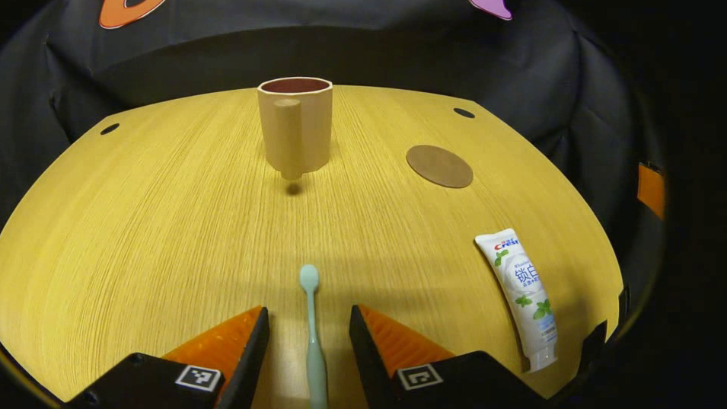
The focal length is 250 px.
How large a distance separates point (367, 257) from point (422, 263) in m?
0.049

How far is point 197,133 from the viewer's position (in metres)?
0.292

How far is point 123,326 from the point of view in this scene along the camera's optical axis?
95 mm

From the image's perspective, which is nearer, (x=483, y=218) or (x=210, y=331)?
(x=210, y=331)

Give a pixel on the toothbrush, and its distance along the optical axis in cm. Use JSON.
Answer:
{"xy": [317, 369], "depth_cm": 11.8}

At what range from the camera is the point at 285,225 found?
0.203m

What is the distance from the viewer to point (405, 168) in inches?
11.41

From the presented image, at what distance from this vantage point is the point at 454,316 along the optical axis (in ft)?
0.547

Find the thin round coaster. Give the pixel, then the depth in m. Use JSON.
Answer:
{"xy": [439, 166], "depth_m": 0.305}

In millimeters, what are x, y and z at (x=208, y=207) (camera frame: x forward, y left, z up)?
(199, 148, -2)

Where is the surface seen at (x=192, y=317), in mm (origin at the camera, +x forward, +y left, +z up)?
(126, 118, -94)

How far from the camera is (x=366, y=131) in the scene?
1.127ft

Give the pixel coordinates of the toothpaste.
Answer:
[521,296]

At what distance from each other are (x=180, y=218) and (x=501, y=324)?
0.317m

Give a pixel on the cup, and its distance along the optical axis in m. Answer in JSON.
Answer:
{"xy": [294, 129], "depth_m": 0.192}

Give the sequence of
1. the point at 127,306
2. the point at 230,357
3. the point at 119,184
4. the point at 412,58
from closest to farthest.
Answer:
1. the point at 230,357
2. the point at 127,306
3. the point at 119,184
4. the point at 412,58

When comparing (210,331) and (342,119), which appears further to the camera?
(342,119)

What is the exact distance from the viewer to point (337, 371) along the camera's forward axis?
4.91 inches

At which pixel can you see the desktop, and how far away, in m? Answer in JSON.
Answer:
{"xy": [147, 239], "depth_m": 0.157}

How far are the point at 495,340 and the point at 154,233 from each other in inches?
12.85

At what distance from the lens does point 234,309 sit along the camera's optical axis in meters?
0.140

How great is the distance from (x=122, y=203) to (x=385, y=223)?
0.965 feet
